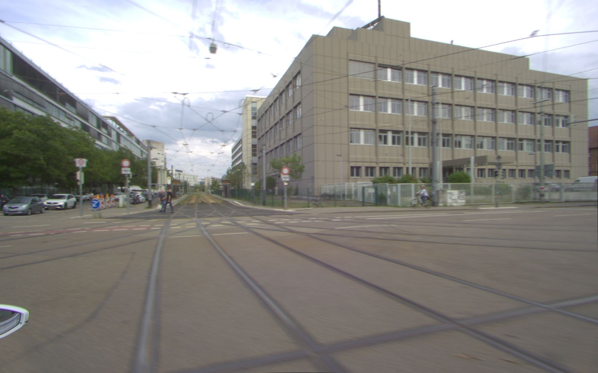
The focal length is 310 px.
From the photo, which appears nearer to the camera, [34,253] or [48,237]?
[34,253]

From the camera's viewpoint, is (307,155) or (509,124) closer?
(307,155)

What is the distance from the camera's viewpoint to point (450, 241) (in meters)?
8.92

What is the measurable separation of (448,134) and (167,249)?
5054cm

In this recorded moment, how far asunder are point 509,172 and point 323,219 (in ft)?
175

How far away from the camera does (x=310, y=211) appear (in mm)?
22373

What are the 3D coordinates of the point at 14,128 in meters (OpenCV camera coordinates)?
(-29.77, -6.43, 31.93)

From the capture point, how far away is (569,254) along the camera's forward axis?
6.93 metres

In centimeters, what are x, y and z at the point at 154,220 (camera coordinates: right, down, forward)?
(-804, 149, 1692)

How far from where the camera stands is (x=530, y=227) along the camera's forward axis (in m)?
12.1

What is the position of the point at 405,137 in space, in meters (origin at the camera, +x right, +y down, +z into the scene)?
(15.84, -7.96, 45.89)

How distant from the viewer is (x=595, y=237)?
9.20m

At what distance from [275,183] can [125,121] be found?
3815 centimetres

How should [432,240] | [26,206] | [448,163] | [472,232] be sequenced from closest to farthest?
[432,240], [472,232], [26,206], [448,163]

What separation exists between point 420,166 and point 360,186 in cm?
1931

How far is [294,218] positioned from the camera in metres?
16.7

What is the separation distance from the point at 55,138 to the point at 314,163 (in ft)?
102

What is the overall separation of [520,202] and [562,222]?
19.3m

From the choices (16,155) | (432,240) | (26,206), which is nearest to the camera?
(432,240)

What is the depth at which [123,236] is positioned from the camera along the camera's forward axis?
10.6 meters

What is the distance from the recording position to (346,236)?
9900 millimetres

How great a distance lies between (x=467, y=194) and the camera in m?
33.5

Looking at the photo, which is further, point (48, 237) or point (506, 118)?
point (506, 118)
